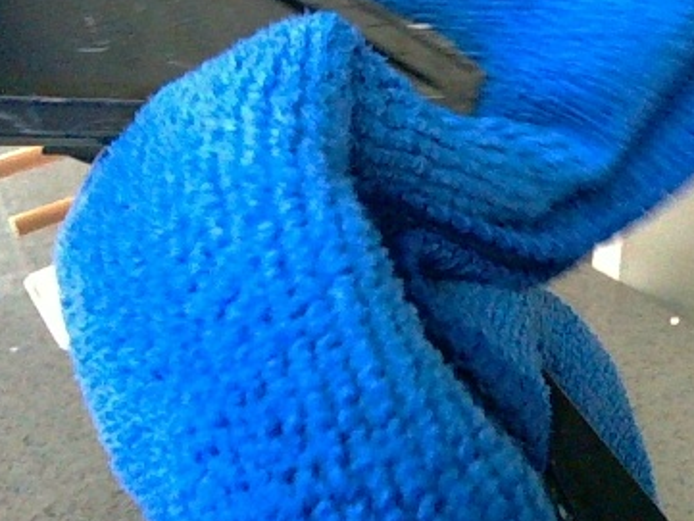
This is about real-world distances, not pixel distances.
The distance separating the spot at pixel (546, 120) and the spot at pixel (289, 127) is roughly 2.8 centimeters.
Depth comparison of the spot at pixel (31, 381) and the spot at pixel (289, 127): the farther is the spot at pixel (31, 381).
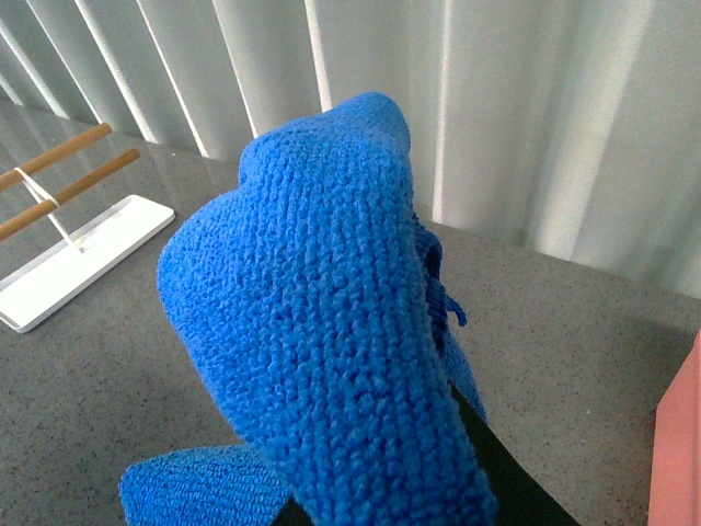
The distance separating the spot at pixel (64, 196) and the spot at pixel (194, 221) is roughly 55.7 centimeters.
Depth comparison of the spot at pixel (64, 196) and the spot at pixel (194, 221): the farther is the spot at pixel (64, 196).
